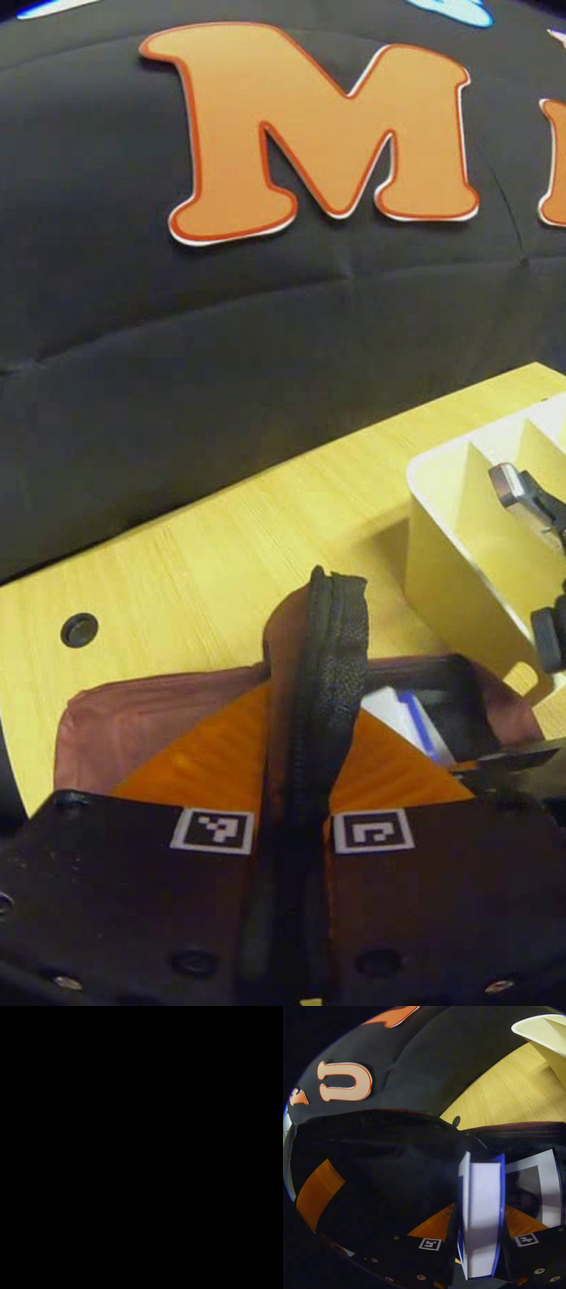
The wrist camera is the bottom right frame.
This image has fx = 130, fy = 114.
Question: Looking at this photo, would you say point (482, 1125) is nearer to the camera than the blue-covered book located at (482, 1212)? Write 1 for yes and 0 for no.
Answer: 0

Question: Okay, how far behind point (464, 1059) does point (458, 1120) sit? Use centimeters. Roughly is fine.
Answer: 15

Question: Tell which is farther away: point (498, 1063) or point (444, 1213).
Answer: point (498, 1063)

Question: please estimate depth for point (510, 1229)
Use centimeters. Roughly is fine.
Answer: 6

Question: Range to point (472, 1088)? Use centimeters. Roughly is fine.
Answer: 43

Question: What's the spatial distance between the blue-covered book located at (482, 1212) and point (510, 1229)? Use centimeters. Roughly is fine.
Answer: 3

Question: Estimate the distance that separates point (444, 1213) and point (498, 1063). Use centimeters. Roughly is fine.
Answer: 50

